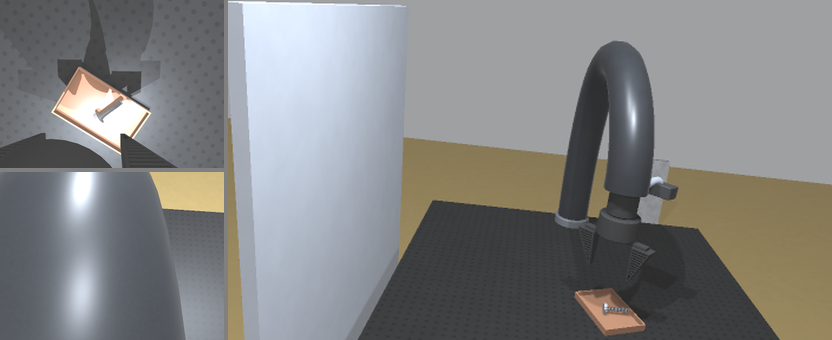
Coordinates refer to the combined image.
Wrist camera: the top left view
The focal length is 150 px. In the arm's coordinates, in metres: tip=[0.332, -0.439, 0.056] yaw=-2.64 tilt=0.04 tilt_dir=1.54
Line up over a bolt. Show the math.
Bolt: pixel (101, 116)
Going straight down, the gripper lands at: (94, 113)
Gap right in the image: about 0.011 m
Gap up in the image: about 0.000 m
Image right, in the arm's axes = (cos(yaw), sin(yaw)) = (cos(-2.64), sin(-2.64)) = (-0.877, -0.481)
Image up, in the arm's axes = (-sin(yaw), cos(yaw)) = (0.481, -0.877)
Move = gap right * image right + gap up * image up = 0.011 * (-0.877, -0.481) + 0.000 * (0.481, -0.877) = (-0.010, -0.005) m
Target = tip + move = (0.332, -0.439) + (-0.010, -0.005) = (0.322, -0.444) m
Length of the move = sqrt((-0.010)^2 + (-0.005)^2) = 0.011 m
Lined up before moving (within 0.02 m)? 0.011 < 0.02, so yes
